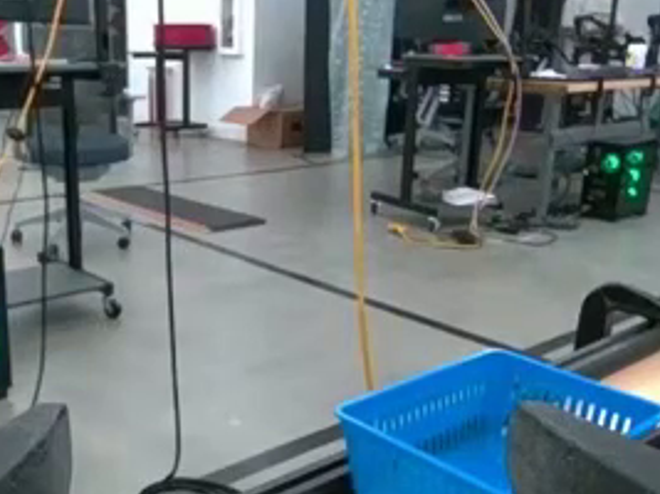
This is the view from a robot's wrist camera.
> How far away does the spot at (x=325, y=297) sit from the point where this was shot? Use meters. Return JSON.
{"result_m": 2.69}
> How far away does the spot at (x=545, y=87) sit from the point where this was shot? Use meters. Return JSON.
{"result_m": 3.31}
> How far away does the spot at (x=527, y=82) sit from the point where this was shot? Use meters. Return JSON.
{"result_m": 3.30}
